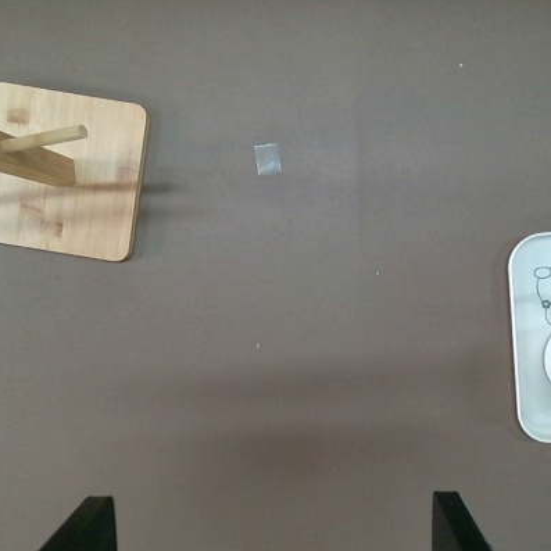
Pointing the TCP at the small pale scrap near 267,161 means moving it in the image up.
Centering the tool tip on the small pale scrap near 267,161 calls for a sideways translation of 3.5 centimeters left.
The approach-axis offset between the TCP and the small pale scrap near 267,161 is 39.9 centimeters.
